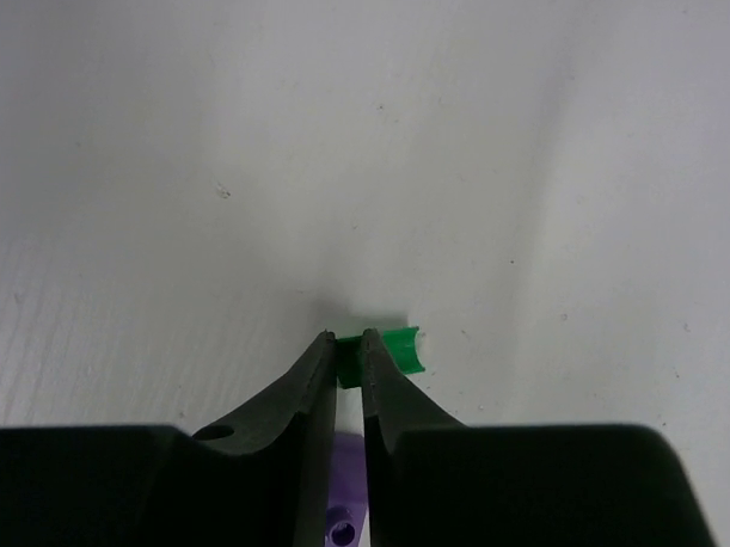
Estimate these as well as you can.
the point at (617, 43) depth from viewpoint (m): 0.198
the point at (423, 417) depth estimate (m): 0.081
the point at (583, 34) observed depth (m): 0.193
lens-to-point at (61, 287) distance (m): 0.137
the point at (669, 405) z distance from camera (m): 0.205
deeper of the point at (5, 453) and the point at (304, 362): point at (304, 362)
